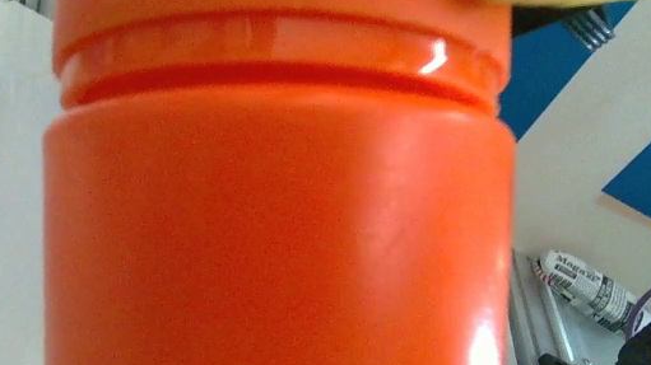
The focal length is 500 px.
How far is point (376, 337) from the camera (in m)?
0.050
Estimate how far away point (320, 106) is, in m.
0.048
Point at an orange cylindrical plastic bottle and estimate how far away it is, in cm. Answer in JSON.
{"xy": [278, 150], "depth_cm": 4.8}
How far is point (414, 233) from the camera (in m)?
0.051
